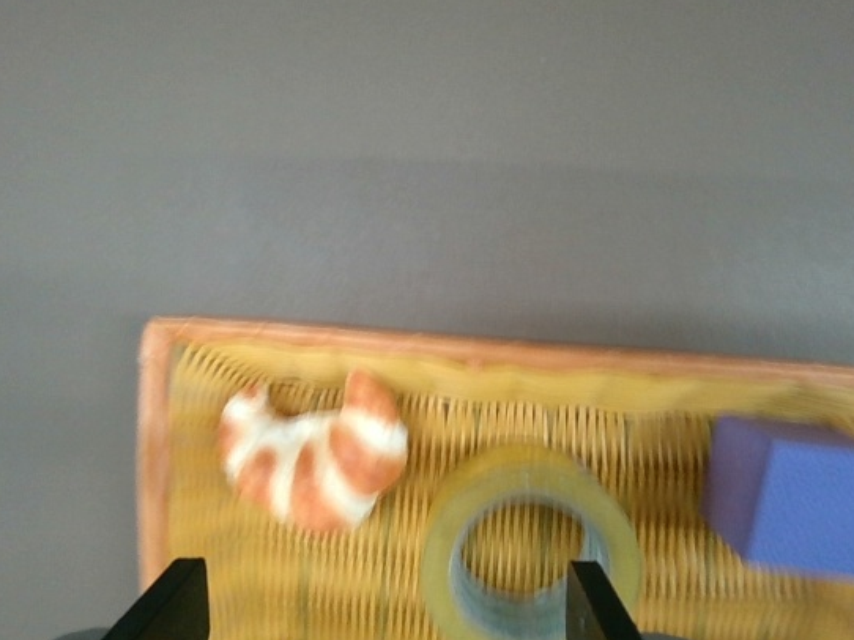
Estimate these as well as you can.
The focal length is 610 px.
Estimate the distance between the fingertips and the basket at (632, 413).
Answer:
21.8 cm
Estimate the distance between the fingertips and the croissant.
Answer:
15.3 cm
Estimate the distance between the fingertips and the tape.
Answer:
19.1 cm
